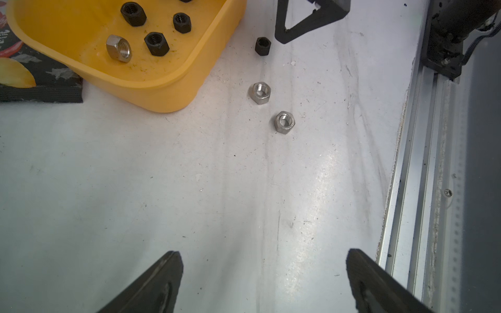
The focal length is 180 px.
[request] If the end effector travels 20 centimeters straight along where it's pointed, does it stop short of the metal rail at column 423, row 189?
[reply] No.
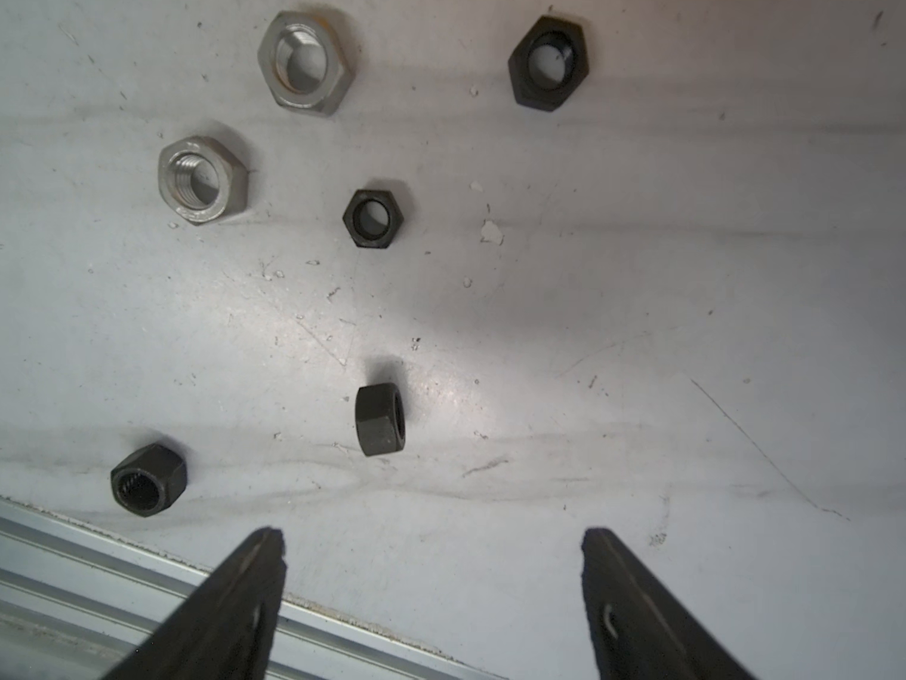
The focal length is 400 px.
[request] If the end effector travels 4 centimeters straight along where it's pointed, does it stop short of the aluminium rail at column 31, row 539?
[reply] Yes.
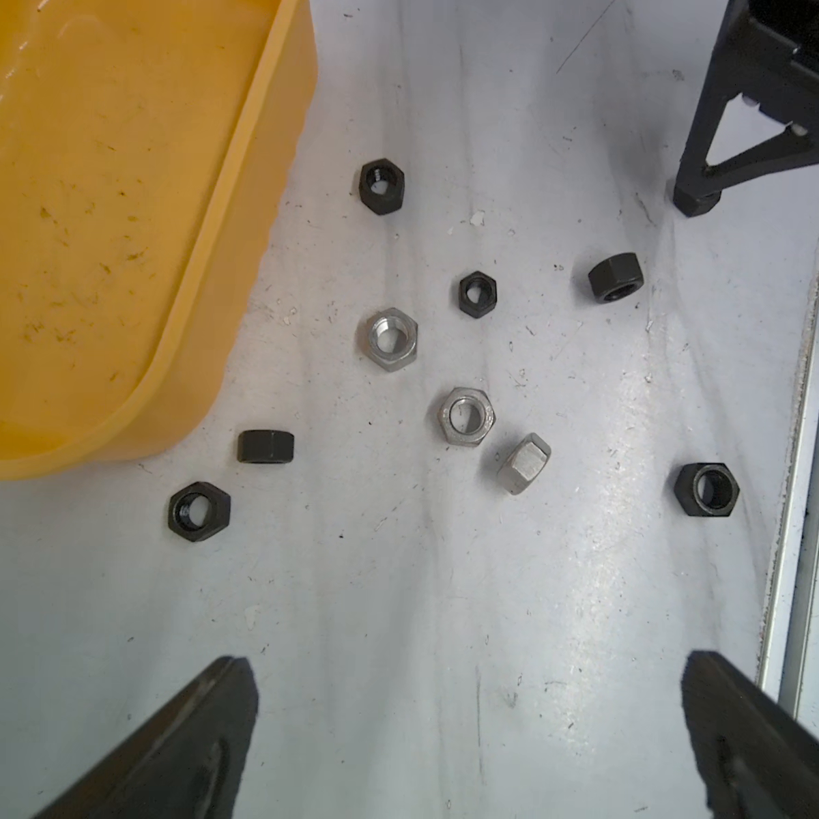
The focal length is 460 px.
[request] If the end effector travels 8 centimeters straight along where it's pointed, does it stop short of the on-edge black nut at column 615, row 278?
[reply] Yes.
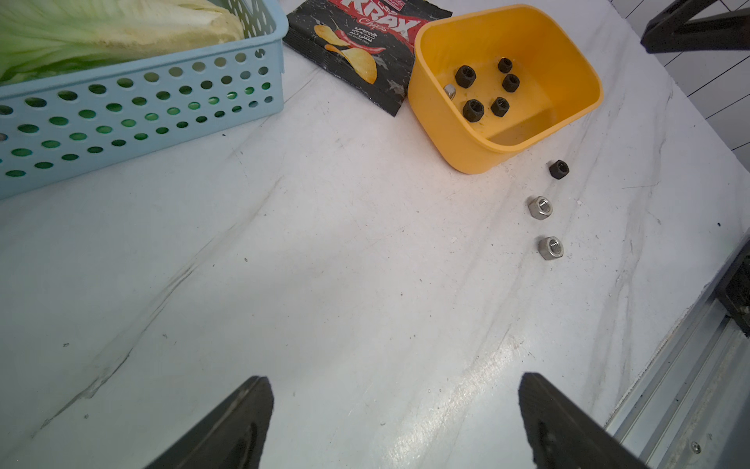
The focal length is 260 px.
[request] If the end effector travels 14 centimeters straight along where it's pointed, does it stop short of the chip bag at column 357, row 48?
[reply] Yes.
